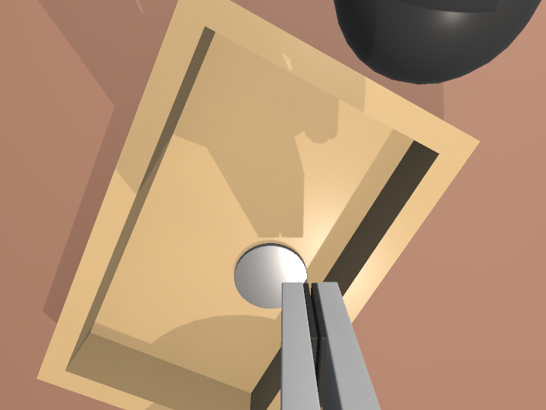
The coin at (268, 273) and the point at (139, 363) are 5.8 centimeters apart.
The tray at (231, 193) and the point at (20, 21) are 7.5 centimeters apart.
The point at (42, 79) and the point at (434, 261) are 13.7 centimeters apart.
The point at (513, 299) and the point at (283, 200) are 9.3 centimeters apart.
